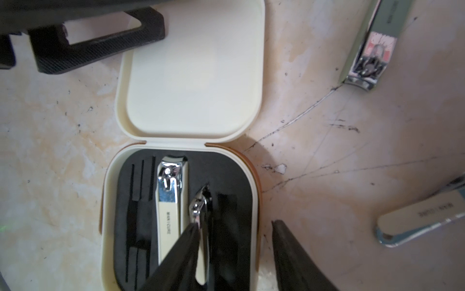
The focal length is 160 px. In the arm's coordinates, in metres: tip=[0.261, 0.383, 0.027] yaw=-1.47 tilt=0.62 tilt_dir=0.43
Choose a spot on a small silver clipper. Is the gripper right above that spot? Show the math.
Small silver clipper: pixel (201, 209)
Where the gripper would land: (232, 236)
Gap right in the image ≈ -0.020 m
Gap up in the image ≈ 0.014 m
Image right, in the arm's axes = (cos(yaw), sin(yaw)) = (cos(-1.47), sin(-1.47)) = (0.101, -0.995)
Image up, in the arm's axes = (-sin(yaw), cos(yaw)) = (0.995, 0.101)
Move = gap right · image right + gap up · image up = -0.020 · (0.101, -0.995) + 0.014 · (0.995, 0.101) = (0.012, 0.021) m
Target = tip + move = (0.261, 0.383) + (0.012, 0.021) = (0.273, 0.404) m
Length of the move = √(0.012² + 0.021²) = 0.024 m
Lined up (within 0.02 m)? 0.024 ≥ 0.02, so no
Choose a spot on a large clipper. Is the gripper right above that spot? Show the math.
Large clipper: pixel (171, 198)
Where the gripper would land: (232, 236)
Gap right in the image ≈ -0.038 m
Gap up in the image ≈ 0.020 m
Image right, in the arm's axes = (cos(yaw), sin(yaw)) = (cos(-1.47), sin(-1.47)) = (0.101, -0.995)
Image up, in the arm's axes = (-sin(yaw), cos(yaw)) = (0.995, 0.101)
Move = gap right · image right + gap up · image up = -0.038 · (0.101, -0.995) + 0.020 · (0.995, 0.101) = (0.016, 0.040) m
Target = tip + move = (0.261, 0.383) + (0.016, 0.040) = (0.277, 0.423) m
Length of the move = √(0.016² + 0.040²) = 0.043 m
Lined up (within 0.02 m)? 0.043 ≥ 0.02, so no
